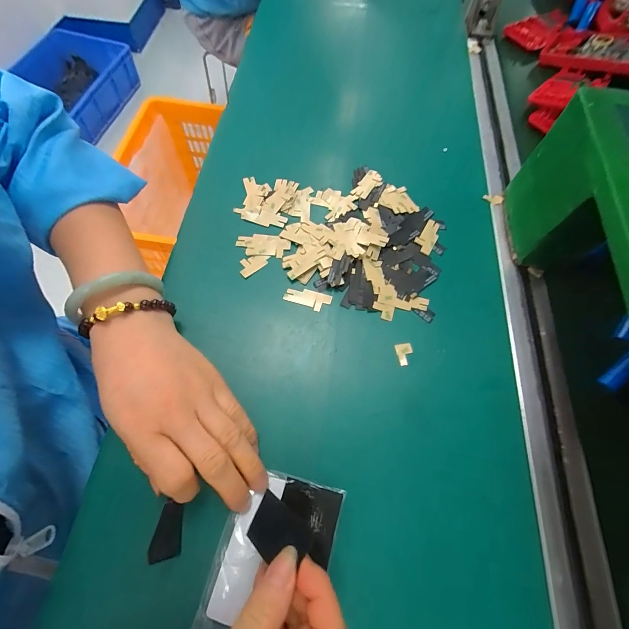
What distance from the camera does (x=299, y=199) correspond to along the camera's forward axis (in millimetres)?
329

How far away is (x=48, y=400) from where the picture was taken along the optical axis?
253mm

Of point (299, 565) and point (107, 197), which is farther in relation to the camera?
point (107, 197)

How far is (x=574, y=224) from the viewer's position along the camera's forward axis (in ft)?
0.803

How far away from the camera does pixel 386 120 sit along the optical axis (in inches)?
32.95

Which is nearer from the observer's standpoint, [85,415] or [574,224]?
[574,224]

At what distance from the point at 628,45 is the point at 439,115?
1.232 feet

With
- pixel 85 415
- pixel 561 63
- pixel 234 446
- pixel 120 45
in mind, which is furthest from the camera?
pixel 120 45

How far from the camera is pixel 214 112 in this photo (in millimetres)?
880

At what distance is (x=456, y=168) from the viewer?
0.821m

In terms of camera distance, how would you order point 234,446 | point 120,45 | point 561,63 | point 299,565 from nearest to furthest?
point 299,565 < point 234,446 < point 561,63 < point 120,45

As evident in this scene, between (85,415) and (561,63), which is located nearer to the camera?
(85,415)

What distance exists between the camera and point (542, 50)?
425 mm

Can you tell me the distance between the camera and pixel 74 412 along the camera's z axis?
0.266 meters

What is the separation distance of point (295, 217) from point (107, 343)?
0.194 m

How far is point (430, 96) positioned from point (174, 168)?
2.558ft

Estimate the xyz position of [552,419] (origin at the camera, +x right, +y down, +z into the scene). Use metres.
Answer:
(0.180, 0.079, 0.246)

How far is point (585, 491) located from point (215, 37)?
3.785ft

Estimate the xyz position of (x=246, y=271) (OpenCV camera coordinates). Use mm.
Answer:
(-61, -38, 291)

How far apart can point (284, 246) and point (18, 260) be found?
195 mm

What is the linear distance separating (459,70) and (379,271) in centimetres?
55.0

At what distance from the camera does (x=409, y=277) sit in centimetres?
29.2

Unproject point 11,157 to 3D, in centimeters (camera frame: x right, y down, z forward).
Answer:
(-22.6, -11.7, 24.3)
